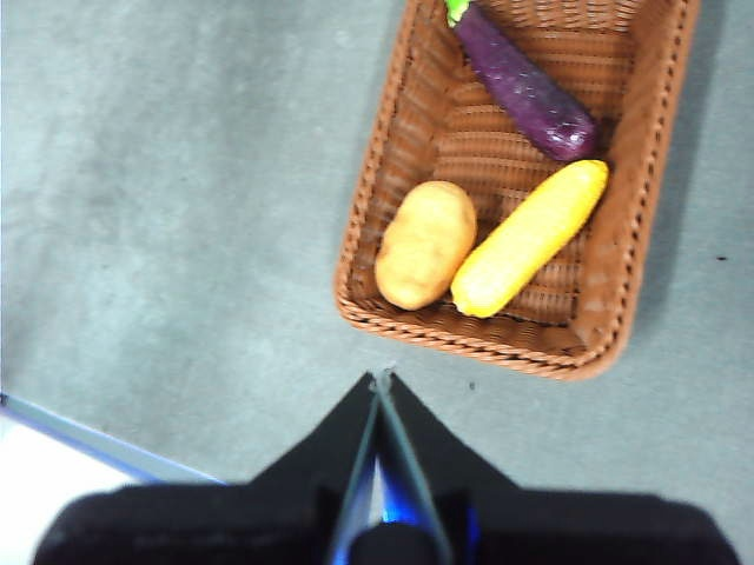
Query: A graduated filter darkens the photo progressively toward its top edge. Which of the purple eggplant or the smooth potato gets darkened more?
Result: The purple eggplant
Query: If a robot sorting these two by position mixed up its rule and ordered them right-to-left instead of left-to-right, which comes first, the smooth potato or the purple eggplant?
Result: The purple eggplant
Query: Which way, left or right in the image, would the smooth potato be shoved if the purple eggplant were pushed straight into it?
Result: Left
